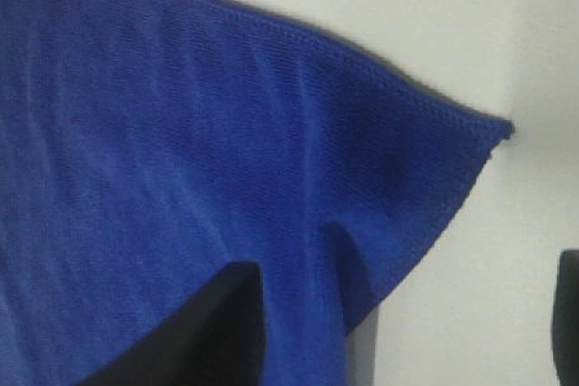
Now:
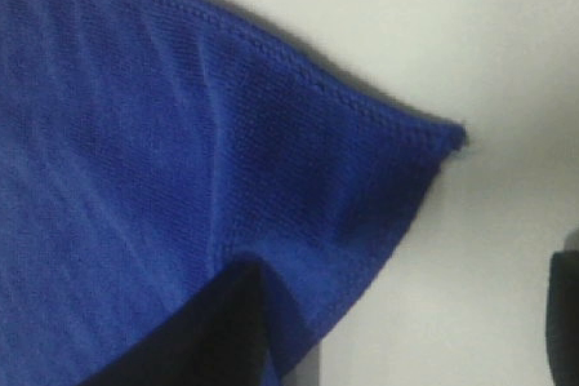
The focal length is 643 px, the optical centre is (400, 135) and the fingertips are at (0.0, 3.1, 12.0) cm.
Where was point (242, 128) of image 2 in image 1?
[335, 124]
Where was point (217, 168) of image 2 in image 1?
[311, 156]
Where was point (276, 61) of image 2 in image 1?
[364, 74]
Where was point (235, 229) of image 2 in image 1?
[330, 201]
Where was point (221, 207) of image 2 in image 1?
[317, 184]
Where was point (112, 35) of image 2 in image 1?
[218, 55]
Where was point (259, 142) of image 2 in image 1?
[350, 135]
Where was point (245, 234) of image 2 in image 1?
[338, 205]
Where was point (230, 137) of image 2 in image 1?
[326, 131]
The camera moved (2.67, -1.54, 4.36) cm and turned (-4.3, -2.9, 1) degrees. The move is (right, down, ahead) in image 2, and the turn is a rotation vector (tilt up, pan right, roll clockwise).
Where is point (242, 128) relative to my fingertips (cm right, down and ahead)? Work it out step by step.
Same point in image 1: (335, 124)
Lens distortion: small
With the camera's turn undone = (335, 124) rotated by (4.3, 2.9, -1) degrees = (367, 77)
Disparity in x = 367 − 242 = 125 px
Pixels from centre = 367 − 400 = -33 px
Depth = (focal length × move right − pixels from centre × move ahead) ÷ disparity = (643 × 2.67 − (-33) × 4.36) ÷ 125 = (1716.81 − (-143.88)) ÷ 125 = 1860.69 ÷ 125 = 14.9 cm
Right of the camera = (x − centre x) × depth ÷ focal length = (242 − 400) × 14.9 ÷ 643 = -3.7 cm
Down from the camera = (y − centre y) × depth ÷ focal length = (128 − 135) × 14.9 ÷ 643 = -0.2 cm
Offset = (right, down, depth) − fingertips = (-3.7, -0.2, 14.9) − (0.0, 3.1, 12.0) = (-3.7, -3.3, 2.9) cm
Would closing now pinch that exact spot? no
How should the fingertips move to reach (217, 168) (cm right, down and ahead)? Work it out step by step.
Same point in image 1: (311, 156)
Lens distortion: small
With the camera's turn undone = (311, 156) rotated by (4.3, 2.9, -1) degrees = (344, 109)
Disparity in x = 344 − 217 = 127 px
Pixels from centre = 344 − 400 = -56 px
Depth = (focal length × move right − pixels from centre × move ahead) ÷ disparity = (643 × 2.67 − (-56) × 4.36) ÷ 127 = (1716.81 − (-244.16)) ÷ 127 = 1960.97 ÷ 127 = 15.4 cm
Right of the camera = (x − centre x) × depth ÷ focal length = (217 − 400) × 15.4 ÷ 643 = -4.4 cm
Down from the camera = (y − centre y) × depth ÷ focal length = (168 − 135) × 15.4 ÷ 643 = 0.8 cm
Offset = (right, down, depth) − fingertips = (-4.4, 0.8, 15.4) − (0.0, 3.1, 12.0) = (-4.4, -2.3, 3.4) cm
Would closing now pinch that exact spot? no
